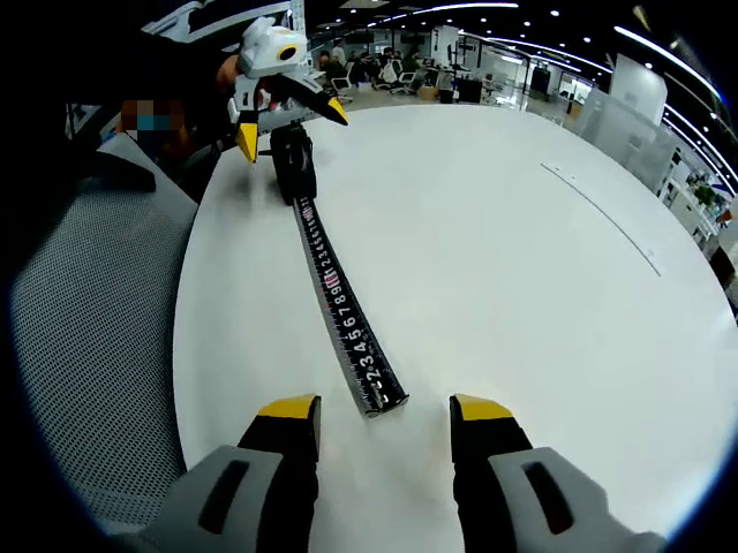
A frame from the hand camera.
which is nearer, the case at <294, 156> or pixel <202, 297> Closer: pixel <202, 297>
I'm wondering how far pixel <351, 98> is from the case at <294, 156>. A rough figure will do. My estimate is 448 cm.
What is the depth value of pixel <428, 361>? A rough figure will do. It's about 15 cm away.
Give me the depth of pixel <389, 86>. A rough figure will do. Depth: 368 cm.
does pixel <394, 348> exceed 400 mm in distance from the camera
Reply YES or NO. NO
